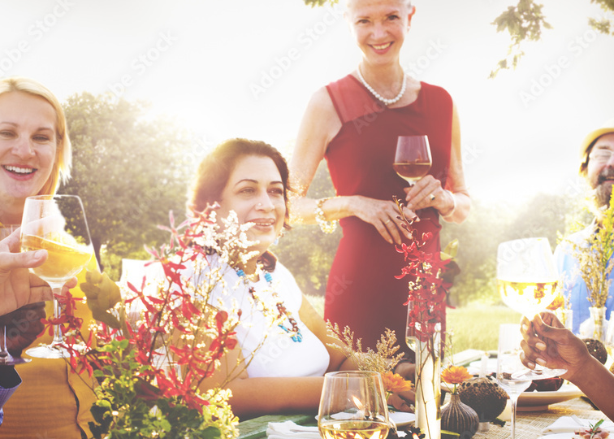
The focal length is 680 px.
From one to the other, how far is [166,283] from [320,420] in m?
0.41

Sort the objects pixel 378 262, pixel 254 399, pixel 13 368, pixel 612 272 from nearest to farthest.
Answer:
pixel 13 368
pixel 254 399
pixel 378 262
pixel 612 272

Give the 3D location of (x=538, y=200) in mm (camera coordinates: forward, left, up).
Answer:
(21686, -7565, 626)

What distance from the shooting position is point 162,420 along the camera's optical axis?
912mm

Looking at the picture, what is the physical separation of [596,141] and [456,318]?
13.0 m

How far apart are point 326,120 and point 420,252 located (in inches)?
68.4

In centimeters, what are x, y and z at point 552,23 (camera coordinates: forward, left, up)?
(434, -160, 128)

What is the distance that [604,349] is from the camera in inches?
89.2

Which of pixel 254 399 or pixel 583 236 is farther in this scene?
pixel 583 236

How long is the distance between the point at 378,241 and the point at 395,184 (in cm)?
28

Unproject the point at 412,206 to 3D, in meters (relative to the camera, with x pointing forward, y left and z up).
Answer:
(2.83, -0.45, 0.05)

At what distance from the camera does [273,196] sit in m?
2.85

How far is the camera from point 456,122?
332 cm

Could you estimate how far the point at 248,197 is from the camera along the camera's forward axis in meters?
2.79

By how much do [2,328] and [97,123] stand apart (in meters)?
16.8

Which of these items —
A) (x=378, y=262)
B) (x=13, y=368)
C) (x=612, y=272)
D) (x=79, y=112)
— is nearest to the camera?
(x=13, y=368)

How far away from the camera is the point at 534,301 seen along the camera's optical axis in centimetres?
168

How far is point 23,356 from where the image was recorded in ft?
5.32

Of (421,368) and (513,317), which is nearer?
(421,368)

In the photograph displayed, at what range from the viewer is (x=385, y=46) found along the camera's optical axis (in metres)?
3.02

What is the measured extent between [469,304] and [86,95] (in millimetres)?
12539

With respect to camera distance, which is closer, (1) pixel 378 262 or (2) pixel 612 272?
(1) pixel 378 262

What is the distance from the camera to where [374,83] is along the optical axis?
3318mm
